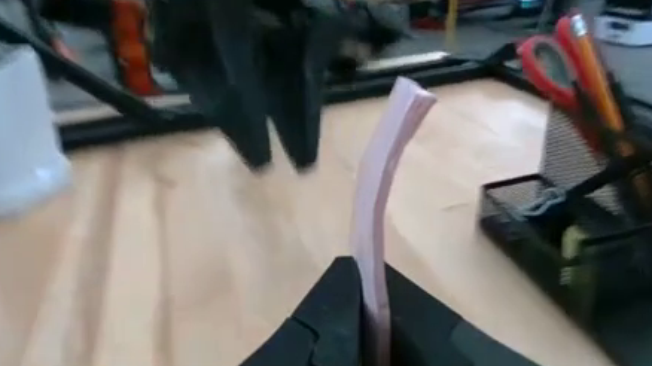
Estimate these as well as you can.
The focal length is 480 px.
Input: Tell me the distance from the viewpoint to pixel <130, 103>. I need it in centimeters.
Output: 60.4 centimeters
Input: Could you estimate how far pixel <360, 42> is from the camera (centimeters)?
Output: 27.0 centimeters
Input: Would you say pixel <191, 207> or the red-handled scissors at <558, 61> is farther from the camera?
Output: pixel <191, 207>
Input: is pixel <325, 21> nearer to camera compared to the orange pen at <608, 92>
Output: yes
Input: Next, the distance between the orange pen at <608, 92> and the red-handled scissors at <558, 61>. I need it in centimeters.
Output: 3.9 centimeters
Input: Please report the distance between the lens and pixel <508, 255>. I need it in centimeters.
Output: 36.0 centimeters
